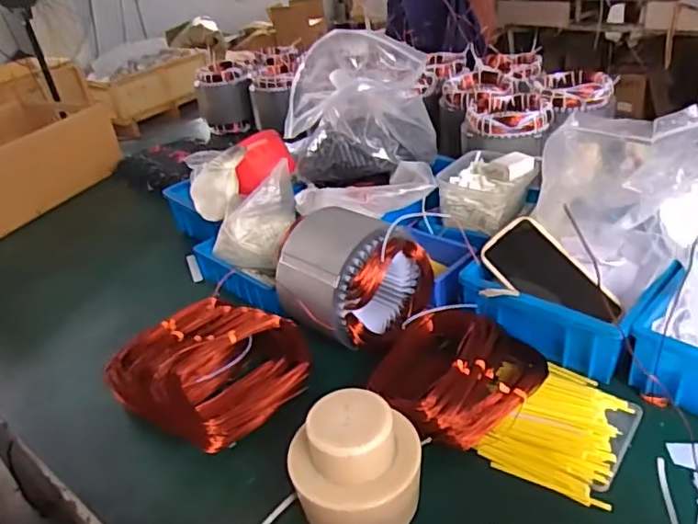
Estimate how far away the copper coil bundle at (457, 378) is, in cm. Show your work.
Endpoints: (512, 336), (421, 437)
Real span ≈ 15.1 cm
Span in the image = √((512 - 421)² + (437 - 336)²) = 136 px
Focal length ≈ 580 px
Distance from the camera = focal length · real span / span in the image = 580 · 15.1 / 136 = 64.4 cm
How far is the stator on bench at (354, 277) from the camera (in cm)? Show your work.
Endpoints: (275, 277), (434, 277)
Real span ≈ 19.5 cm
Span in the image = 434 - 275 = 159 px
Distance from the camera = focal length · real span / span in the image = 580 · 19.5 / 159 = 71.1 cm
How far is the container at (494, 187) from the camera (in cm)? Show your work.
Endpoints: (436, 176), (537, 176)
Real span ≈ 15.4 cm
Span in the image = 537 - 436 = 101 px
Distance from the camera = focal length · real span / span in the image = 580 · 15.4 / 101 = 88.4 cm
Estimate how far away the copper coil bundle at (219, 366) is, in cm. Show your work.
Endpoints: (142, 418), (290, 320)
Real span ≈ 21.3 cm
Span in the image = √((290 - 142)² + (418 - 320)²) = 178 px
Distance from the camera = focal length · real span / span in the image = 580 · 21.3 / 178 = 69.4 cm
